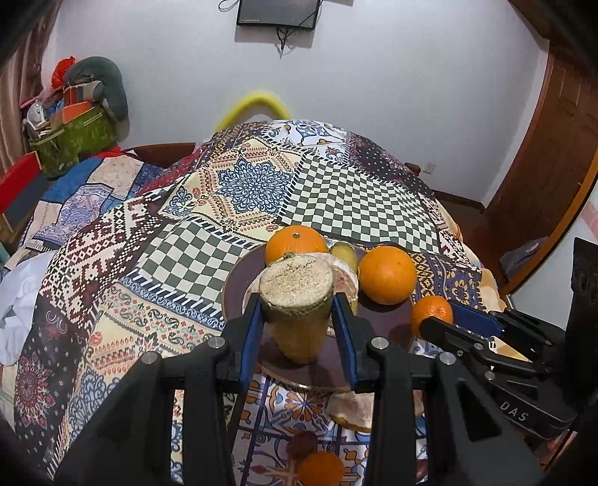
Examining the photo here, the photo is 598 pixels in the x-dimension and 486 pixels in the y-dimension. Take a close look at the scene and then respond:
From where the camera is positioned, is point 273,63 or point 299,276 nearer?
point 299,276

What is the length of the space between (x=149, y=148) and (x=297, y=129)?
587 millimetres

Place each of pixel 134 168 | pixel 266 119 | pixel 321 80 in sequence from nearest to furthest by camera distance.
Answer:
1. pixel 134 168
2. pixel 321 80
3. pixel 266 119

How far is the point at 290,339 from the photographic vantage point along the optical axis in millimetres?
114

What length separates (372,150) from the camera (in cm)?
52.1

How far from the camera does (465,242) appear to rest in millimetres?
1372

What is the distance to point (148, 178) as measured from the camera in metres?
0.649

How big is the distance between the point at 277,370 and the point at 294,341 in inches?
2.24

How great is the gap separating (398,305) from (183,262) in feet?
0.780

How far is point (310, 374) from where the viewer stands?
0.521 ft

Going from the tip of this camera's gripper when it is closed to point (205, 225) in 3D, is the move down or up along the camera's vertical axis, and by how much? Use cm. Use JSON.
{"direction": "up", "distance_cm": 5.5}

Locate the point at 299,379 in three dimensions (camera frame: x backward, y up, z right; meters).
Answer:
(-0.150, -0.103, 0.000)

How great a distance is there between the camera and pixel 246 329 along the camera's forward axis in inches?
3.45

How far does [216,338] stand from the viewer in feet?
0.257

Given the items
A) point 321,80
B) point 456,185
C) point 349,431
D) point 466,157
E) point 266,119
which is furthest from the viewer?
point 456,185

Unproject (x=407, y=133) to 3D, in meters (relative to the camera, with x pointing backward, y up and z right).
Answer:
(-1.297, 0.722, 0.724)

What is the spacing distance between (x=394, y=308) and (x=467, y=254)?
25.2 cm

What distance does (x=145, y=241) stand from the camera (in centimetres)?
23.5

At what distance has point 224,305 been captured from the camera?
195 mm

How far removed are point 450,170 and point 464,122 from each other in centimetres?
43.4

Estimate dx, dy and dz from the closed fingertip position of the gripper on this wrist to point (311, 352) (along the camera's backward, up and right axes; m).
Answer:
(-0.012, -0.041, 0.008)

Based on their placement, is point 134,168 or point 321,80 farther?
point 321,80

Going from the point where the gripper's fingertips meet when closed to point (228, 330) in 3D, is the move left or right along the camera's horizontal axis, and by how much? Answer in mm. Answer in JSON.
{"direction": "left", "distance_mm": 29}

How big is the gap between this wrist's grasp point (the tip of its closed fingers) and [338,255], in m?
0.124

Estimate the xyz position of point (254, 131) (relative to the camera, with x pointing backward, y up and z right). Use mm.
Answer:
(-487, 257, -106)

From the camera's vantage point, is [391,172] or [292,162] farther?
[391,172]

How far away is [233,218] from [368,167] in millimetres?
322
